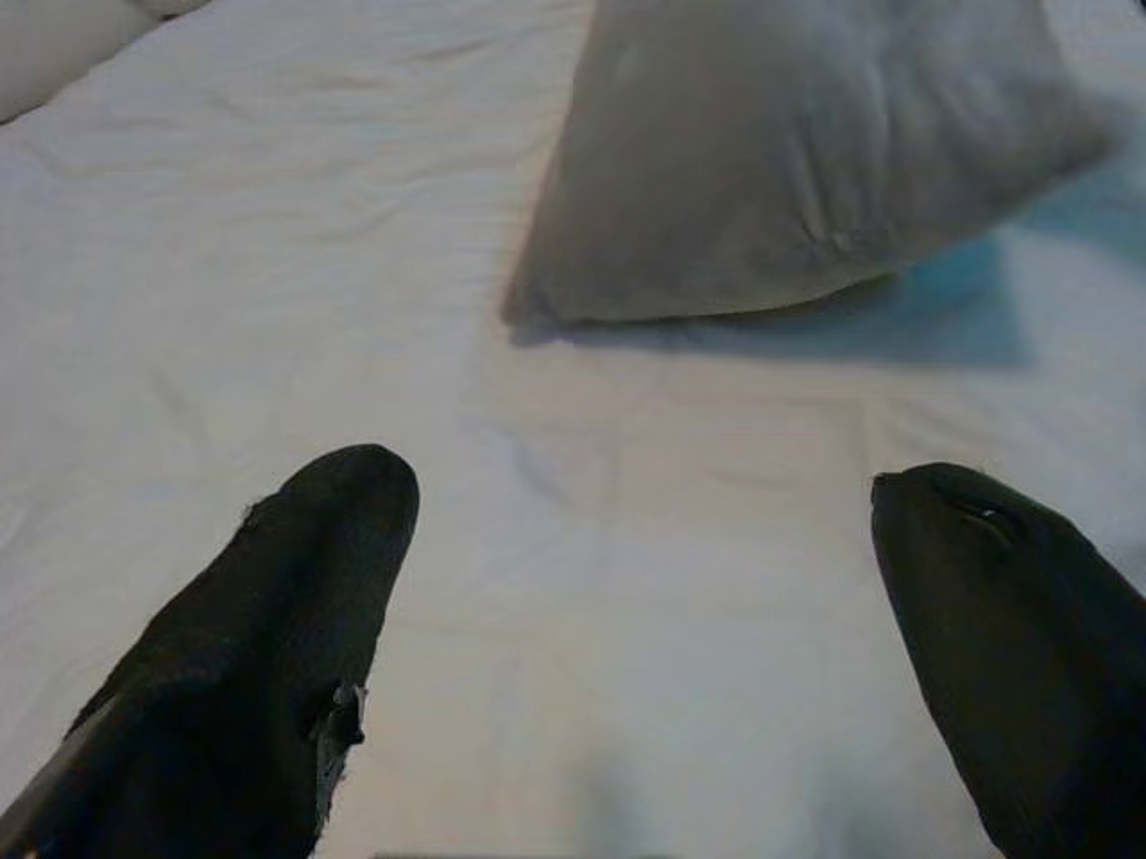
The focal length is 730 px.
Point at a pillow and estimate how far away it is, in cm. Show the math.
Location: (765, 153)
Endpoints: (552, 161), (1093, 161)
Apparent span = 1093 − 552 = 541 px
Actual span ≈ 23.5 cm
Depth = focal length × actual span ÷ apparent span = 730 × 23.5 ÷ 541 = 31.7 cm
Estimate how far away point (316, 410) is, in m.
0.42
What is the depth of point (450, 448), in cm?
38.0
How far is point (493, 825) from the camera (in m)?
0.27
